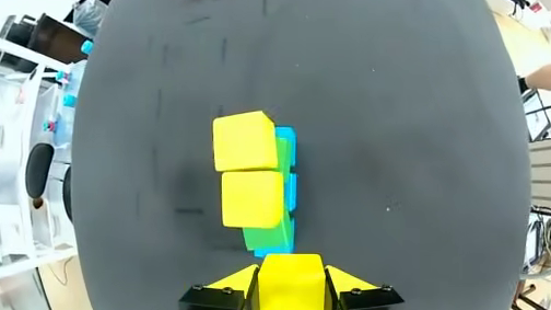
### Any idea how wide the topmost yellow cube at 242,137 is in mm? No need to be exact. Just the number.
36

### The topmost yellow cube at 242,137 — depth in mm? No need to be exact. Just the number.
124

